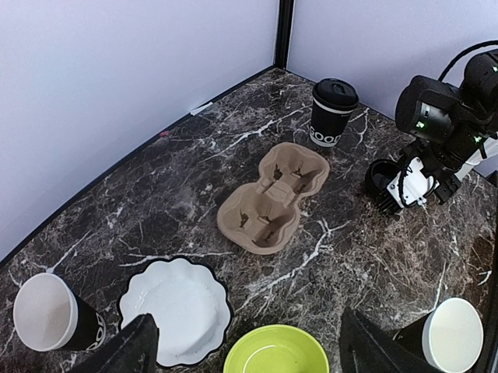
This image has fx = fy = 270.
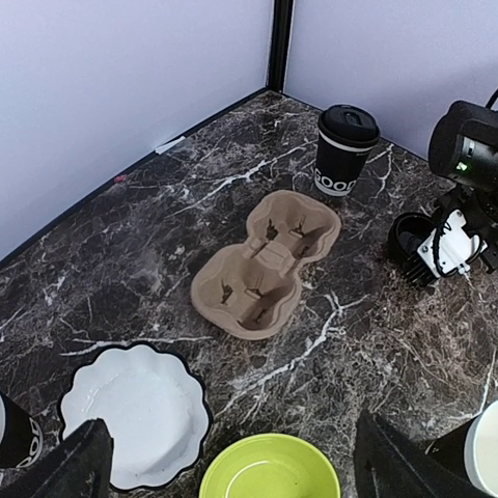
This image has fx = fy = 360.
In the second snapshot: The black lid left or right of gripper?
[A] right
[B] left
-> A
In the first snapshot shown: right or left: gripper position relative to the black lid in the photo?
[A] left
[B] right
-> A
